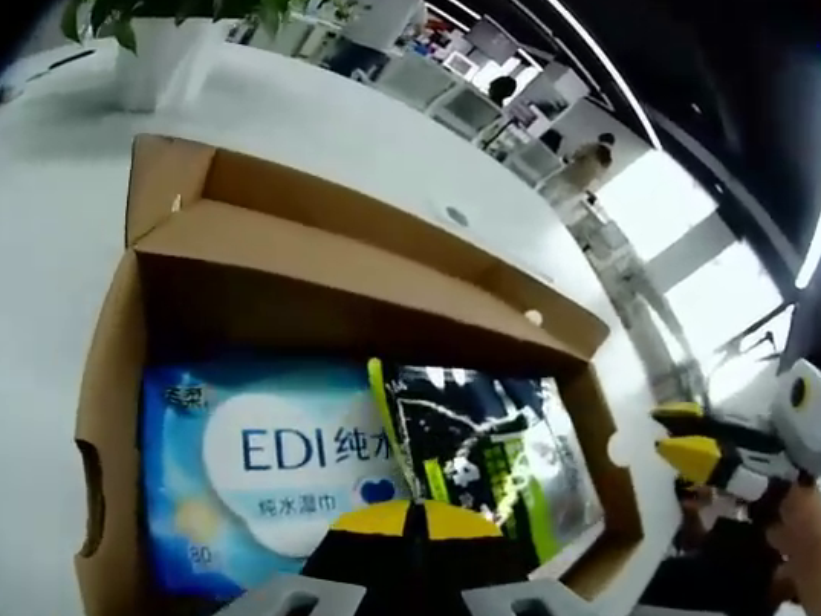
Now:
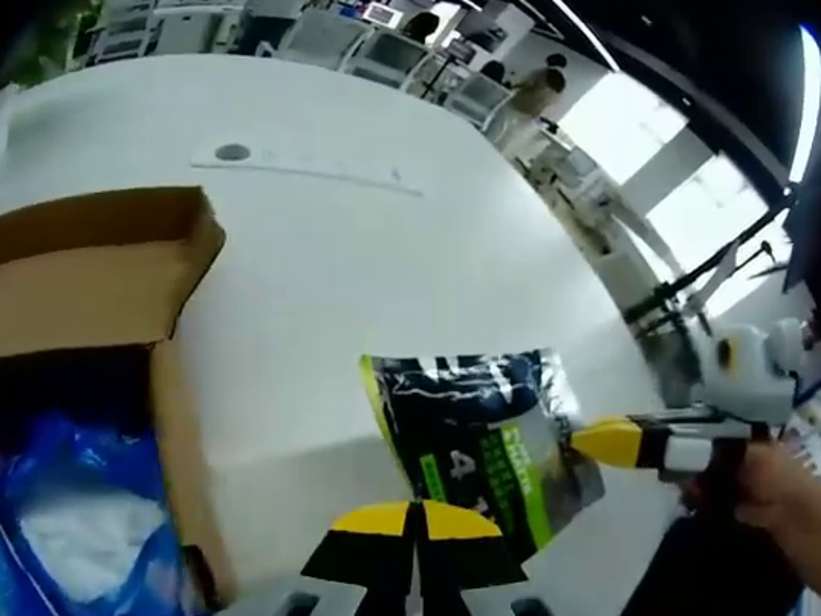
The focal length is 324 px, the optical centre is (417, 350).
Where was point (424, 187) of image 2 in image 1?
[550, 273]
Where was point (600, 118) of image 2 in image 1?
[637, 194]
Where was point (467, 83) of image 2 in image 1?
[526, 148]
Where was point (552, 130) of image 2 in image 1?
[591, 201]
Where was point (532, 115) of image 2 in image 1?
[580, 187]
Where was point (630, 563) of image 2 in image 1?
[656, 540]
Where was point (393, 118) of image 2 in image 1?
[514, 201]
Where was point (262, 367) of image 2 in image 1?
hidden
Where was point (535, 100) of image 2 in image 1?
[584, 173]
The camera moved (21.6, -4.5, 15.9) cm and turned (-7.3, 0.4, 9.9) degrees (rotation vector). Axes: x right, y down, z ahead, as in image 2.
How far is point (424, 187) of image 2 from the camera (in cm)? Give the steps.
Match in image 1: (550, 273)
Lens distortion: too large to triangulate
Estimated depth ≈ 40.9 cm
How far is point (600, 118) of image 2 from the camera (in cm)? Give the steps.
Match in image 1: (637, 194)
Lens distortion: too large to triangulate
Estimated depth ≈ 312.0 cm
